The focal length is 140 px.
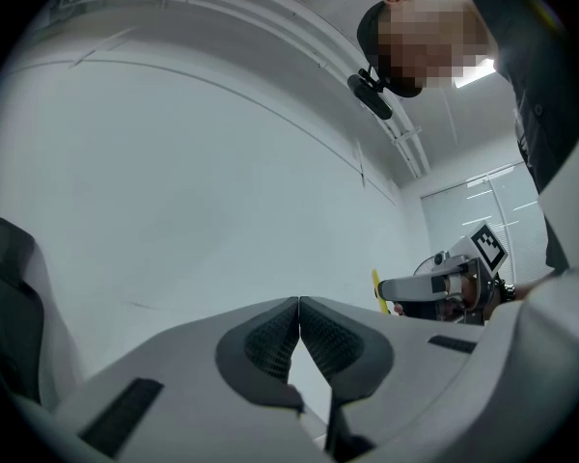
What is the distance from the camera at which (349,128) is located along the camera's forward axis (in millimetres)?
1351

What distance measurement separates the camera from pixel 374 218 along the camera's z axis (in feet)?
3.774

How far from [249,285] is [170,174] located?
0.484 m

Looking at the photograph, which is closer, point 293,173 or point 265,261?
point 265,261

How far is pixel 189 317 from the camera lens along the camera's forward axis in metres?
0.372

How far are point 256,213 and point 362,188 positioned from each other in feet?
3.225

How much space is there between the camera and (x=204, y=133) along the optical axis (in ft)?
1.596

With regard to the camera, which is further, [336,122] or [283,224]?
[336,122]

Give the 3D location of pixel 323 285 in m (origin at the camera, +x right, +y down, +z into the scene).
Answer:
(0.169, 0.275, 0.692)

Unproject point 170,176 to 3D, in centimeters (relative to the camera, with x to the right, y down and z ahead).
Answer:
(-41.3, -18.7, 40.6)

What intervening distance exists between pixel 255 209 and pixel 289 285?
342 millimetres

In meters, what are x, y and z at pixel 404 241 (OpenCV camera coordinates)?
(1.494, 0.143, 1.573)

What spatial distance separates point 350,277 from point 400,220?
4.653ft

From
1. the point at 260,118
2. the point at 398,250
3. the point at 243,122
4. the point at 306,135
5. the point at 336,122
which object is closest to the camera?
the point at 243,122

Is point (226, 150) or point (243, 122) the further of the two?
point (243, 122)

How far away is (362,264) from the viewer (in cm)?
91.6

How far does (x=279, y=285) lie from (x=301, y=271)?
0.123 meters

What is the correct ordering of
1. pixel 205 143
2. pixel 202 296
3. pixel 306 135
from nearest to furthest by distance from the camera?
pixel 202 296 → pixel 205 143 → pixel 306 135

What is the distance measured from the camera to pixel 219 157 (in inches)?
20.28

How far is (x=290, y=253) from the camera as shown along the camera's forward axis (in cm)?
62.5

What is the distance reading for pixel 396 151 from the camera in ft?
5.513

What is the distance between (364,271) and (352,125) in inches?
66.14

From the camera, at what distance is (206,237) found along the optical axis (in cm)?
45.2
